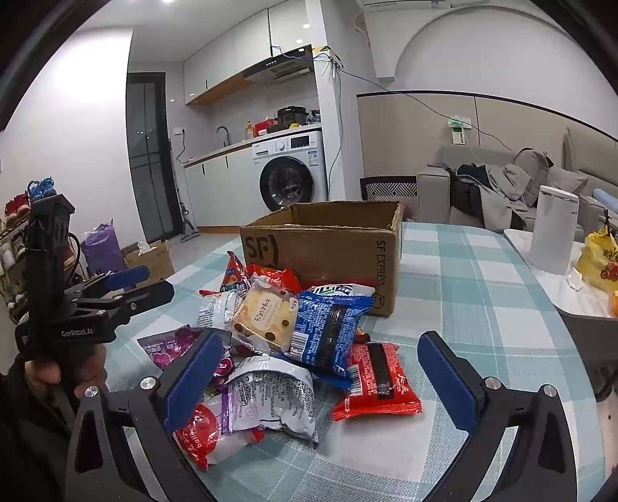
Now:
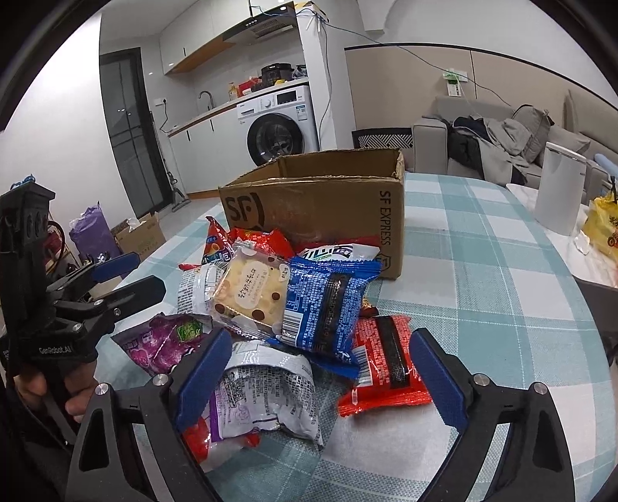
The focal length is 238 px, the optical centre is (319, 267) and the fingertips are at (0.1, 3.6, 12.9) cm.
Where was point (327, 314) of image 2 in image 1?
[328, 335]
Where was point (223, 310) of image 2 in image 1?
[240, 329]
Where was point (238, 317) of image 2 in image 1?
[253, 336]
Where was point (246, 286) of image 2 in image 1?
[261, 312]
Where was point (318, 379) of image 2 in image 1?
[317, 389]
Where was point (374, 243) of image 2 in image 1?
[370, 284]
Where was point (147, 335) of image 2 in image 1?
[171, 342]
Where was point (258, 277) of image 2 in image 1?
[272, 306]
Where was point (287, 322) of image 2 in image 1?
[295, 341]
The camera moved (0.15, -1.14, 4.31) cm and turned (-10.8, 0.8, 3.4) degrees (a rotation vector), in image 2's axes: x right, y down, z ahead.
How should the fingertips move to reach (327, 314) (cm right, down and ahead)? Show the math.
Match in image 1: (328, 335)
Lens distortion: small
With the camera's turn undone = (328, 335) rotated by (10.8, -0.8, -3.4) degrees = (327, 288)
Shift in y = 288 − 314 = -26 px
Pixels from centre = 288 − 267 = 21 px
Depth = (focal length × move down − pixels from centre × move ahead) / shift = (238 × (-1.14) − 21 × 4.31) / (-26) = (-271.32 − 90.51) / (-26) = -361.83 / (-26) = 13.9 cm
Right of the camera = (x − centre x) × depth / focal length = (327 − 319) × 13.9 / 238 = 0.5 cm
Down from the camera = (y − centre y) × depth / focal length = (314 − 267) × 13.9 / 238 = 2.7 cm
From the fingertips = (right, down, depth) − fingertips = (0.5, 2.7, 13.9) − (0.1, 3.6, 12.9) = (0.4, -0.9, 1.0) cm
Would the fingertips close on that exact spot? maybe
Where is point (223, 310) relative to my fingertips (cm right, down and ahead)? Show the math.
Match in image 1: (240, 329)
Lens distortion: too large to triangulate
Estimated depth ≈ 17.0 cm
Right of the camera ≈ -7.4 cm
Down from the camera ≈ 3.3 cm
From the fingertips = (right, down, depth) − fingertips = (-7.4, 3.3, 17.0) − (0.1, 3.6, 12.9) = (-7.5, -0.3, 4.1) cm
Would the fingertips close on that exact spot? no
